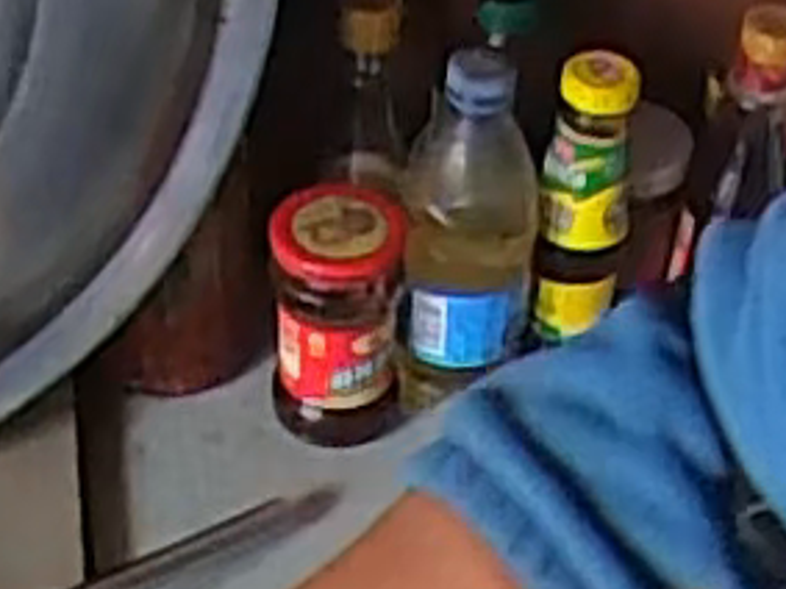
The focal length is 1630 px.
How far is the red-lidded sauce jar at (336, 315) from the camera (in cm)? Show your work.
Endpoints: (336, 183), (336, 448)
Physical span ≈ 13.1 cm
Span in the image = 448 − 183 = 265 px
Depth = focal length × physical span / span in the image = 1630 × 13.1 / 265 = 80.6 cm
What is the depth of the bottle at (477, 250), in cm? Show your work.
Endpoints: (468, 46), (468, 385)
Physical span ≈ 16.7 cm
Span in the image = 385 − 46 = 339 px
Depth = focal length × physical span / span in the image = 1630 × 16.7 / 339 = 80.3 cm
